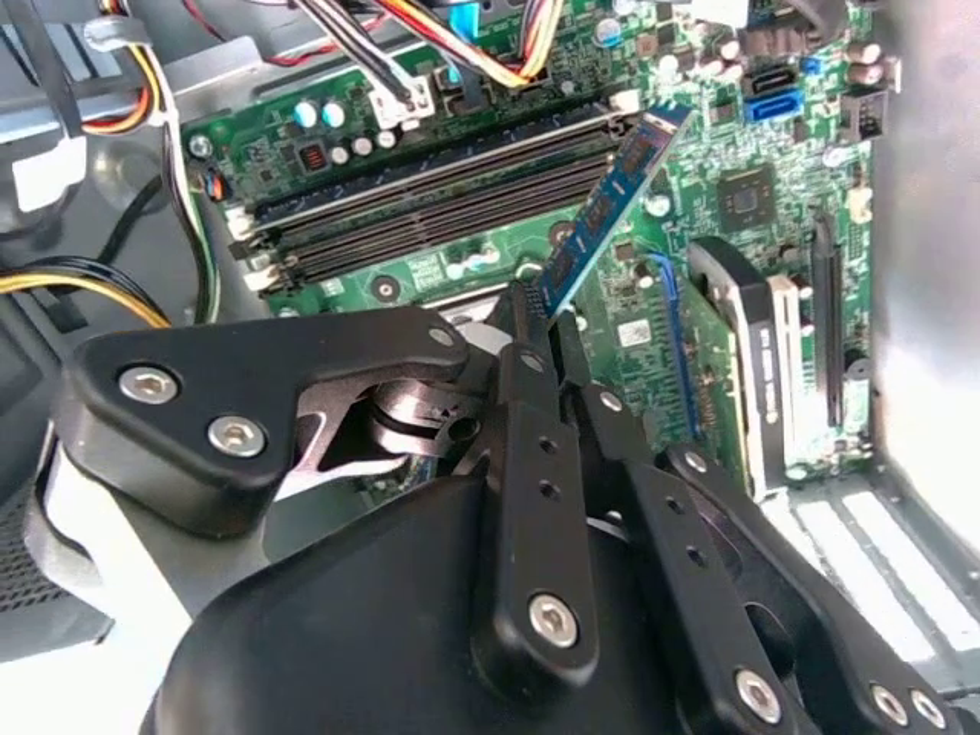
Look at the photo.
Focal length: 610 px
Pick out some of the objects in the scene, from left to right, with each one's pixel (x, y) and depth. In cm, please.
multicolored wire bundle: [66, 271]; 19.6 cm
multicolored wire bundle: [149, 98]; 19.4 cm
multicolored wire bundle: [175, 175]; 22.0 cm
multicolored wire bundle: [380, 68]; 17.3 cm
multicolored wire bundle: [539, 57]; 17.9 cm
green motherboard: [790, 192]; 23.4 cm

